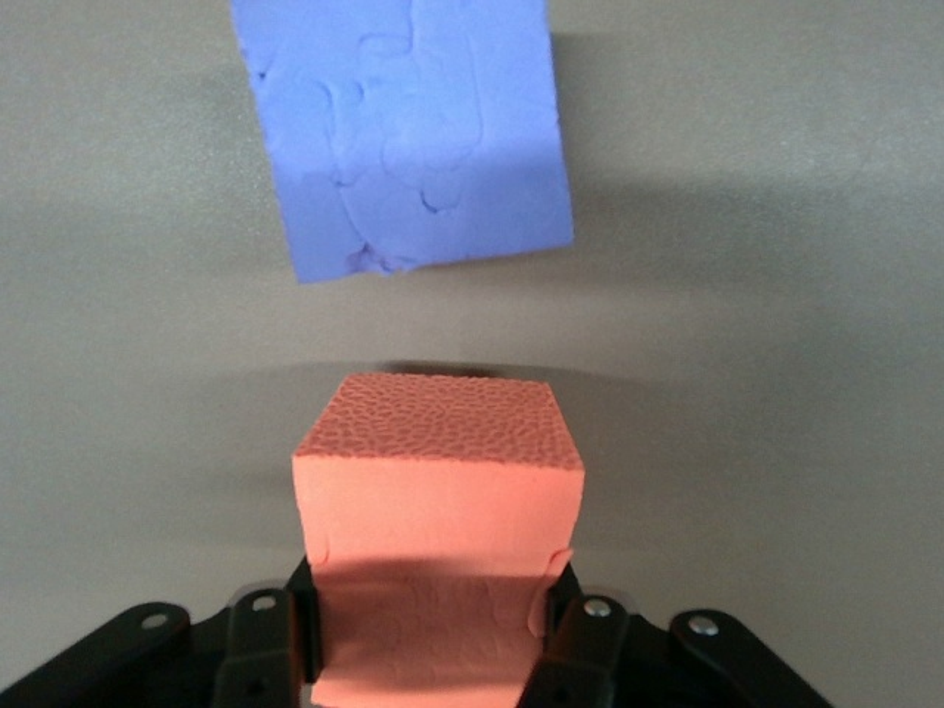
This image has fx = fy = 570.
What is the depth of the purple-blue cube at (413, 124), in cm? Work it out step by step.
Physical size ≈ 6.0 cm
Edges: (264, 142), (557, 107)
Apparent size = √((557 - 264)² + (142 - 107)²) = 295 px
Distance = focal length · physical size / apparent size = 570 · 6.0 / 295 = 11.6 cm
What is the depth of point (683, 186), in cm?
17.5
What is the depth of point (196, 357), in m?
0.192
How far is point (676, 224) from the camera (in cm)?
17.8
